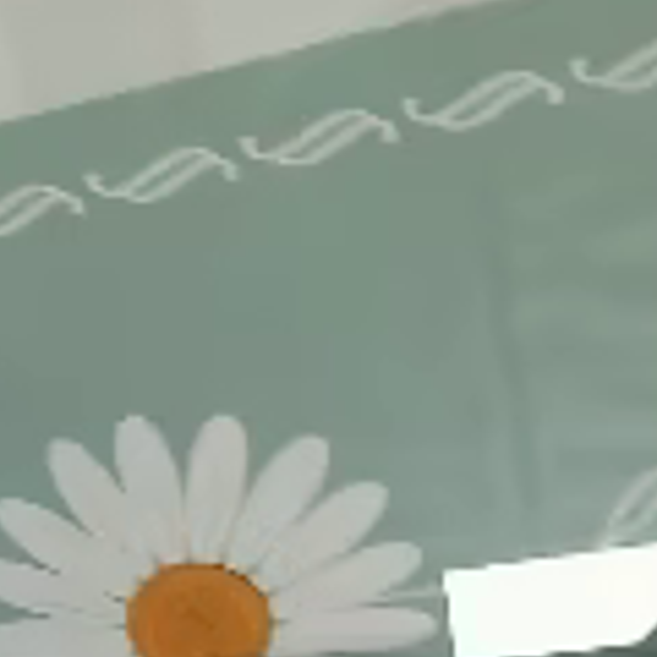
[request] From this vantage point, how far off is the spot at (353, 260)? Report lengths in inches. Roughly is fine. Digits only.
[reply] 12
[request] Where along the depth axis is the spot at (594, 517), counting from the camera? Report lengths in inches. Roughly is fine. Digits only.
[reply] 13
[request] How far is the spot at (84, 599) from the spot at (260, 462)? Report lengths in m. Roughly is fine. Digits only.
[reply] 0.06
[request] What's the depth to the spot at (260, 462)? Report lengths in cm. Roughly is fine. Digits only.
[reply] 32
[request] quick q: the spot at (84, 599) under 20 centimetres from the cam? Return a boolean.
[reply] false
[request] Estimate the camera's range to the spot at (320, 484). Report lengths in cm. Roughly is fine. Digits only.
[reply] 33
